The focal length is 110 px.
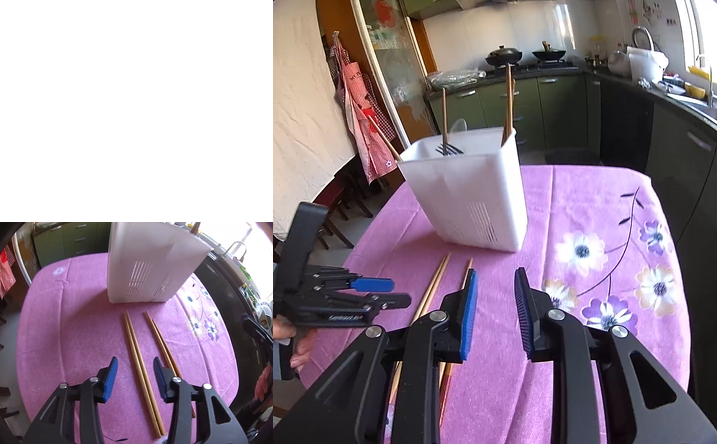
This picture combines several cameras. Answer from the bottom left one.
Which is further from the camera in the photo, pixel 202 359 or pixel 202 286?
pixel 202 286

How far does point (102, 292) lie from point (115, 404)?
202mm

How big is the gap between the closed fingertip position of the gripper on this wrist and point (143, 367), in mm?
34

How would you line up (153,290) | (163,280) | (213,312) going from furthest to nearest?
(213,312)
(153,290)
(163,280)

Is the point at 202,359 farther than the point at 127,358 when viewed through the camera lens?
Yes

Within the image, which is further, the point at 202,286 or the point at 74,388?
the point at 202,286

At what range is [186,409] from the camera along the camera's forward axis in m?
0.04

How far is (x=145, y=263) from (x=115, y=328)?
0.11m

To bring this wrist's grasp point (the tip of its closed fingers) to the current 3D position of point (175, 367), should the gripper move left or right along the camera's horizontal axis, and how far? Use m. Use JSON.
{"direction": "right", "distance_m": 0.071}

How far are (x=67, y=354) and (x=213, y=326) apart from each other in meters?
0.36

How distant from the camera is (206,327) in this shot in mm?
232

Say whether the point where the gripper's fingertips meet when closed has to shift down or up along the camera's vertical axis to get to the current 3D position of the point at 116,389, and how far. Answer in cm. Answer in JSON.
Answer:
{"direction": "down", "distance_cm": 4.7}

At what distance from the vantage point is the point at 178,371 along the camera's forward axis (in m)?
0.17

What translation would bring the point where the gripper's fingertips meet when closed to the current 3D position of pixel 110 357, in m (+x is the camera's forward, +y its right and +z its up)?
(0.023, -0.037, 0.000)

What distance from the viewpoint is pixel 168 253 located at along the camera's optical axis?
0.10m

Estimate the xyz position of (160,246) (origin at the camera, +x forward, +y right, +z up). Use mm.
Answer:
(86, 28, 100)

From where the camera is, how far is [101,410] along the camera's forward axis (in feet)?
0.39

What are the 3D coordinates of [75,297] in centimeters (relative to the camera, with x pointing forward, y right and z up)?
(17.4, -11.9, 7.2)

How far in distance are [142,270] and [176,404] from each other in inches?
5.89

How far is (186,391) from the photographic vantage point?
0.198ft

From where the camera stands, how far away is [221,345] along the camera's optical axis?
9.00 inches

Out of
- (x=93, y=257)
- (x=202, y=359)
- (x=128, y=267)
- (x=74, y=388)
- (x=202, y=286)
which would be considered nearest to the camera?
(x=74, y=388)

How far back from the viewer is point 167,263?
115mm

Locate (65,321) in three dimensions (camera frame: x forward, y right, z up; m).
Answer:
(0.154, -0.123, 0.023)

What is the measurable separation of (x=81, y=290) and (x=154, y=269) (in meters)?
0.15

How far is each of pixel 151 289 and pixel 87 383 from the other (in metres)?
0.17

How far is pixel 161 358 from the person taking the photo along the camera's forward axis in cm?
17.3
